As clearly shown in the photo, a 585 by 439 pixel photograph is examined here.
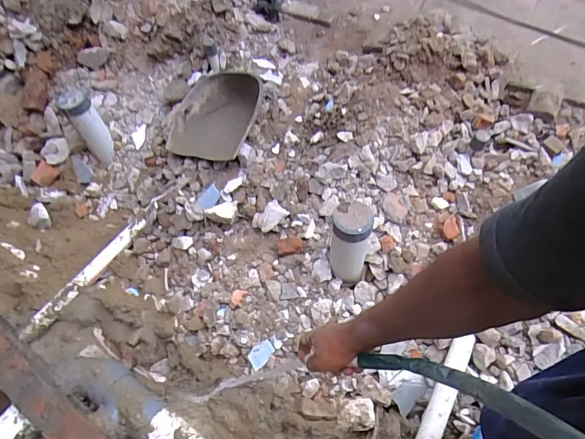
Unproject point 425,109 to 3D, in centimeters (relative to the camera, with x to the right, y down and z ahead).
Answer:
(51.5, -42.5, 144.7)

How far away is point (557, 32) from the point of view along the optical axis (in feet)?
5.363

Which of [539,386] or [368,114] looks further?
[368,114]

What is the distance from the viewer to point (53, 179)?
73.99 inches

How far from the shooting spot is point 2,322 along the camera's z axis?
1.425 m

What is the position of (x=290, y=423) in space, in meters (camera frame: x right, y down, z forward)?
(-0.003, 0.587, 1.149)

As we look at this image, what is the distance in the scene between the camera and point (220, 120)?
1.678 m

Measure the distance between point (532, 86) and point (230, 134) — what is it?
1.257 meters

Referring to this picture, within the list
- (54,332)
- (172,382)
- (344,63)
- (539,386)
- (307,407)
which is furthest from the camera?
(344,63)

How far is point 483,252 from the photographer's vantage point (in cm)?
33.0

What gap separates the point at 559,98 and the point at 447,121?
47.2 cm

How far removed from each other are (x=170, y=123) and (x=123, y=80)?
1.269ft

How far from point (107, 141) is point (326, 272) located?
119.0 centimetres

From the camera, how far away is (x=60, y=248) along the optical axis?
1645 mm

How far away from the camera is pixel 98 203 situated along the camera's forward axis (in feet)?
5.879

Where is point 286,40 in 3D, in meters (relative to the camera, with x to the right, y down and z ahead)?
(-0.031, -0.919, 1.925)

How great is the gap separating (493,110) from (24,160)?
2.122m

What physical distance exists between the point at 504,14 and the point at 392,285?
1.409m

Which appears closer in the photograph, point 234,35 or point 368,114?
point 368,114

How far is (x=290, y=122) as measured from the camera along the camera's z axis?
1665 millimetres

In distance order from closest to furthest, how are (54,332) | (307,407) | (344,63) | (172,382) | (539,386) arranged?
(539,386)
(307,407)
(172,382)
(54,332)
(344,63)

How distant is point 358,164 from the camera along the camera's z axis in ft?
4.498

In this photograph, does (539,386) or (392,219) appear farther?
(392,219)
